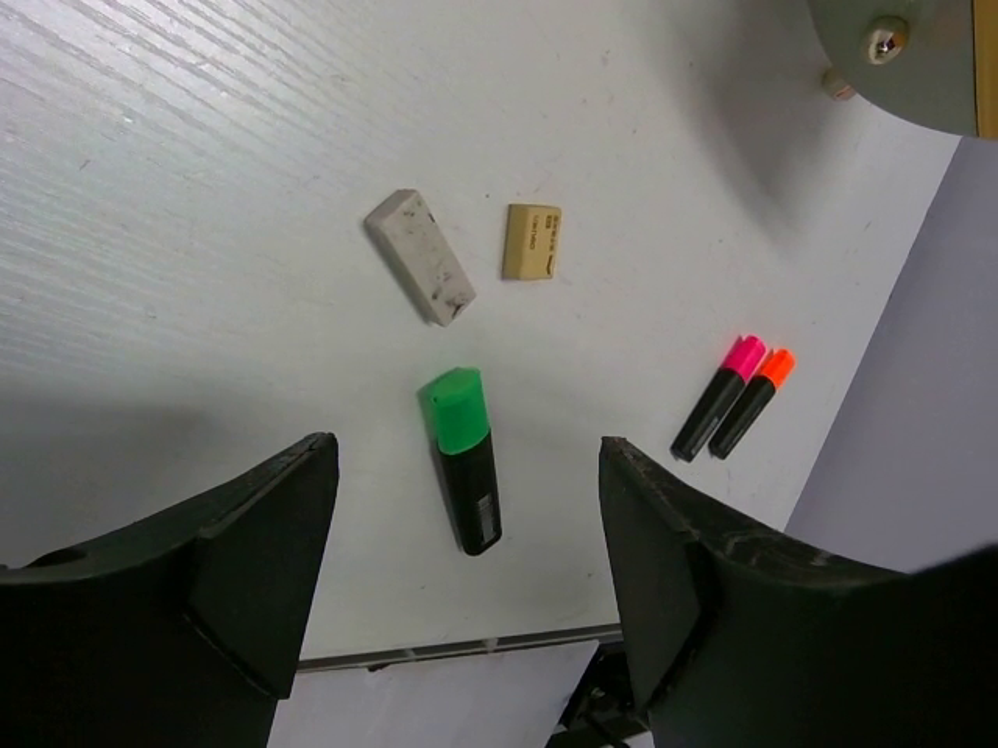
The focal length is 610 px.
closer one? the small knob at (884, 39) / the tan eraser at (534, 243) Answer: tan eraser
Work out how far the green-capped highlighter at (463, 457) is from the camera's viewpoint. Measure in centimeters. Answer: 27.9
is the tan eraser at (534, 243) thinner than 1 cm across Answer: no
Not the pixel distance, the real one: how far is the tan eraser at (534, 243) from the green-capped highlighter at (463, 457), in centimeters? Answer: 10.0
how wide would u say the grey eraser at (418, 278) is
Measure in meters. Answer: 0.024
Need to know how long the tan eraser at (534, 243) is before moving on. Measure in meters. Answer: 0.033
